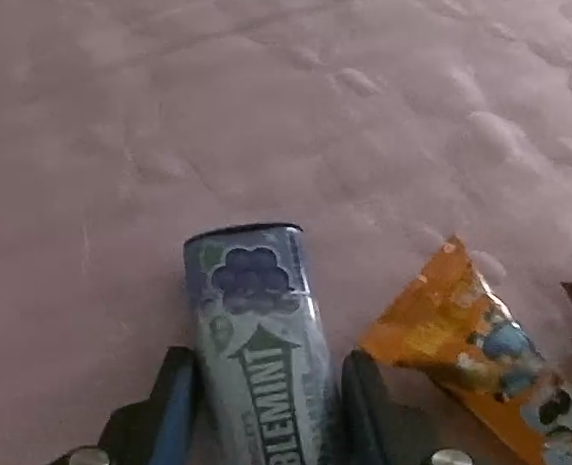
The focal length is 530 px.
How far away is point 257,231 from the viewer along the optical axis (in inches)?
4.75

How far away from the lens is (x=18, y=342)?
0.120 metres

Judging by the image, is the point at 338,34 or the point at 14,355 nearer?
the point at 14,355

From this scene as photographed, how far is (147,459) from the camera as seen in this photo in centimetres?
7.7

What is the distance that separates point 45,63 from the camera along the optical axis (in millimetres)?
156

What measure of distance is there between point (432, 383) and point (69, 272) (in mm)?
98

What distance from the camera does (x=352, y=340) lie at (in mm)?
131

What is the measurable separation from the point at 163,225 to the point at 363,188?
2.24 inches

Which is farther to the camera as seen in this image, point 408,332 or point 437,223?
point 437,223

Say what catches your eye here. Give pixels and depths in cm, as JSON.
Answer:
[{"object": "Doublemint gum pack", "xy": [266, 405], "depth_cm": 10.4}, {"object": "orange snack bag", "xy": [483, 371], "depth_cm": 10.7}, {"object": "purple bed cover", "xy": [174, 10], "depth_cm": 17.0}]

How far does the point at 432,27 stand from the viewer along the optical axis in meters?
0.181

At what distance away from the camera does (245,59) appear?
164 mm

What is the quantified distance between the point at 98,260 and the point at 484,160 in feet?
0.394

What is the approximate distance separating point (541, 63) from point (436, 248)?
0.323 feet

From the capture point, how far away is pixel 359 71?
16.7 cm

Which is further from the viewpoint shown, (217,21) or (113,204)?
(217,21)

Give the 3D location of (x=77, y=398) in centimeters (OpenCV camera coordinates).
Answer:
(-5.1, 4.1, 11.7)

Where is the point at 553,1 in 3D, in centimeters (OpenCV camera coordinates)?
(12.3, -10.4, 20.0)
